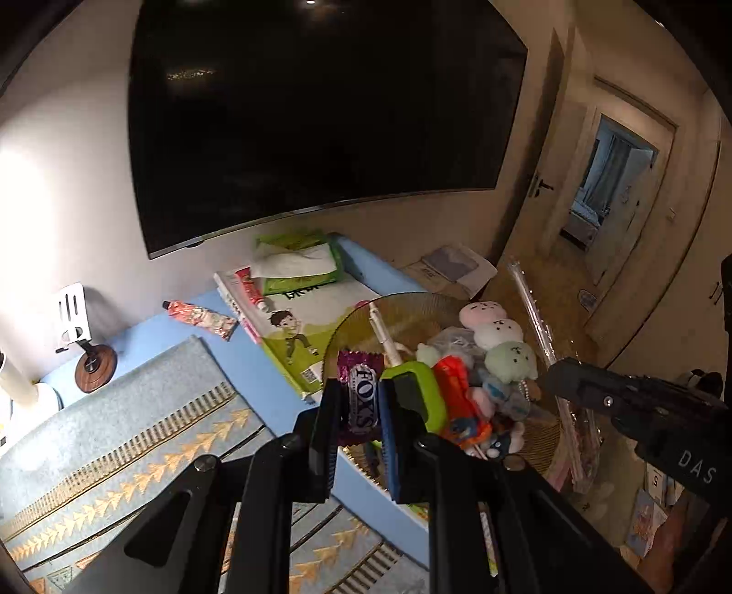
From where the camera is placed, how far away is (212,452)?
263mm

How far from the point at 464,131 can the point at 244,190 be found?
49.7cm

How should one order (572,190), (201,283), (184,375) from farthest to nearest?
(572,190)
(201,283)
(184,375)

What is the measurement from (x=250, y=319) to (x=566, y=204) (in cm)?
289.3

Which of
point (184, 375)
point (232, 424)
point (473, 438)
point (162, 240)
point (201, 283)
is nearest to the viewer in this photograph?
point (473, 438)

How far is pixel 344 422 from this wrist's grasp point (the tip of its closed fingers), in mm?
29

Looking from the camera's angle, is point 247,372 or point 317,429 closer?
point 317,429

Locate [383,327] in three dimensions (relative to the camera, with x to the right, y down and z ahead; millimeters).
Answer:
(25, 13, 293)

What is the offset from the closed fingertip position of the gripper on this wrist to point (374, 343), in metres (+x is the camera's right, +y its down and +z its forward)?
(0.017, -0.002, 0.181)

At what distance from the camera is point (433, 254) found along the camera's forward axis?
0.977 metres

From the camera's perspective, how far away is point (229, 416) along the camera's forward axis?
0.985ft

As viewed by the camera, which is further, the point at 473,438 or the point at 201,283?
the point at 201,283

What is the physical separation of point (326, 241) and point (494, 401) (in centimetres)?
36.6

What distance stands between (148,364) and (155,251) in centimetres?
17.1

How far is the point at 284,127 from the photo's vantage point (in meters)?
0.271

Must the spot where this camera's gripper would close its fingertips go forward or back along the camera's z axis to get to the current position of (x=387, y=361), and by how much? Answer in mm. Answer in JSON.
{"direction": "forward", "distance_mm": 148}

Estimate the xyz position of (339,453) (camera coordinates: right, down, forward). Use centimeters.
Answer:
(-2.2, 15.8, 29.4)

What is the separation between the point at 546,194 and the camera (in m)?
1.244

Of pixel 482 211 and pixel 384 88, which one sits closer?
pixel 384 88

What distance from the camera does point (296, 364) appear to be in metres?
0.347

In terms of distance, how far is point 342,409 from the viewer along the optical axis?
0.103 metres

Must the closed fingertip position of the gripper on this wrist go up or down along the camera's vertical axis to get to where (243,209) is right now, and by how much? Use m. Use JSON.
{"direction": "up", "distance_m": 0.163}

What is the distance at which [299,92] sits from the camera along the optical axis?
9.82 inches

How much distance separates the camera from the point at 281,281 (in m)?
0.417

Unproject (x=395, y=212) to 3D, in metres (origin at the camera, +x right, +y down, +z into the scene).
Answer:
(0.093, -0.264, 0.689)

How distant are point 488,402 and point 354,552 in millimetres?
203

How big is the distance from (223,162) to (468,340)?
0.324 m
